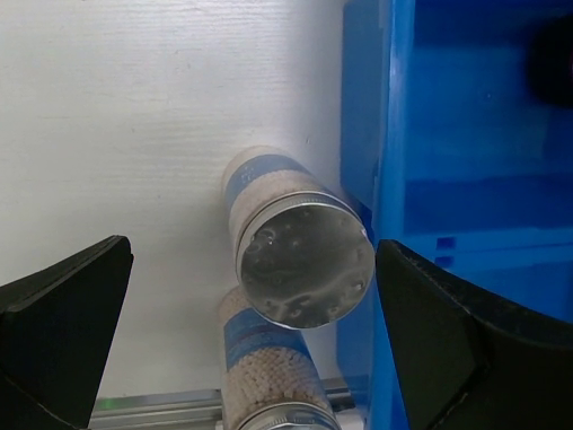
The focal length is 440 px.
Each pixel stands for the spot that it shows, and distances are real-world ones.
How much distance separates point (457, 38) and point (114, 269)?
0.29m

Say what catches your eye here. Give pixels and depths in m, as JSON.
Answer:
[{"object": "silver-capped bottle", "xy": [303, 263], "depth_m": 0.180}, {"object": "bin wall", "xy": [360, 105], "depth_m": 0.259}]

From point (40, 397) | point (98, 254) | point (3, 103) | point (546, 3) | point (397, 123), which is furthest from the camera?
point (546, 3)

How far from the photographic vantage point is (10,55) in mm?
268

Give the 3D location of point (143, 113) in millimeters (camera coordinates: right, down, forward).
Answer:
(-97, -69, 293)

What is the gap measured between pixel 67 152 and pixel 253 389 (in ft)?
0.64

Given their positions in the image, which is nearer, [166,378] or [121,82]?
[121,82]

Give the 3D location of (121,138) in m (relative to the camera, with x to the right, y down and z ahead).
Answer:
(-0.113, -0.052, 0.295)

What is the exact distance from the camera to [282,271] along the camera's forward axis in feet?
0.59

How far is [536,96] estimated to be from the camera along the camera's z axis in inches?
13.27

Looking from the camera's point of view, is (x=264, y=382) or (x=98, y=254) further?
(x=264, y=382)

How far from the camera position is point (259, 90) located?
30.3cm

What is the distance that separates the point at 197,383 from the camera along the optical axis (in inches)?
14.20

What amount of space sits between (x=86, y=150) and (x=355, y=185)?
7.18 inches

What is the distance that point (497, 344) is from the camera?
0.07m

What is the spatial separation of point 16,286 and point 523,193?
1.045ft

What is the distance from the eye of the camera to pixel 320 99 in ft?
1.02

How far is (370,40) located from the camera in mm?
234
